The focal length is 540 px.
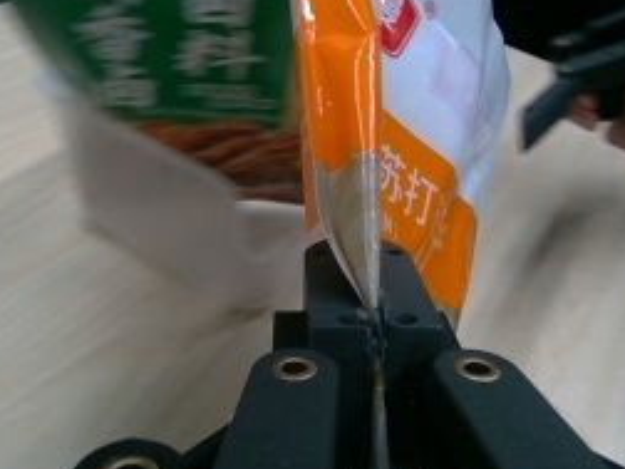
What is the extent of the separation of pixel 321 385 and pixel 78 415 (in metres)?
0.200

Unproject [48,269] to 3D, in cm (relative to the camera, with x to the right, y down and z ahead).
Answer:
(-13.9, 1.8, 28.1)

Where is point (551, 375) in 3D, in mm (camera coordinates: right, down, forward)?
(129, 76, 290)

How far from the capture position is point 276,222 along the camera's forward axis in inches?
9.00

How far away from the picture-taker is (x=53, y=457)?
214mm

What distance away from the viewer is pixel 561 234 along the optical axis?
0.381 meters

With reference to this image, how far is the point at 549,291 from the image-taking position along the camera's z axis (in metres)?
0.337

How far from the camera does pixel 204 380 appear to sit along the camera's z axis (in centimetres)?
25.1

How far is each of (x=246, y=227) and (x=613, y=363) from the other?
0.225 metres

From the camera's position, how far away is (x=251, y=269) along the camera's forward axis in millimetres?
249

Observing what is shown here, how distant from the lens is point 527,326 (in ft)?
1.023

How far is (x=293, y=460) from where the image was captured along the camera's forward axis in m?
0.055

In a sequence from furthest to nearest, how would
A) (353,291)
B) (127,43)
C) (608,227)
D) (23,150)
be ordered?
1. (608,227)
2. (23,150)
3. (127,43)
4. (353,291)

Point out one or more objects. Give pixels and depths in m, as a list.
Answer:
- green packet (177, 26): 0.184 m

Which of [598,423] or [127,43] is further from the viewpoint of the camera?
[598,423]

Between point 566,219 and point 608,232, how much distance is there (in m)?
0.031

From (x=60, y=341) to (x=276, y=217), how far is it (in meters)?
0.122

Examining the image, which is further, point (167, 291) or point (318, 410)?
point (167, 291)
